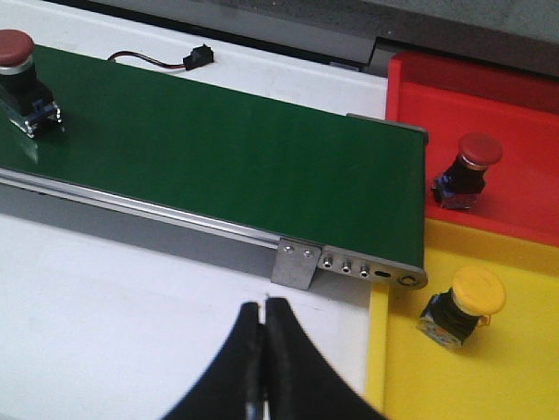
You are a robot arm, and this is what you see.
**From the camera's angle, does the yellow button at (480, 293) head right if it's pushed at the red button at (6, 46)?**
no

**If a plate must go to the left of both the red button at (6, 46) and the yellow button at (480, 293) in the image, which one must it go beside, the yellow button at (480, 293) or the red button at (6, 46)?**
the red button

**Does dragging the yellow tray at (490, 390) rightward take it away from the middle of the image?**
yes

**Moving the yellow tray at (490, 390) which way, right or left, would make it more off-centre in the picture?**
right

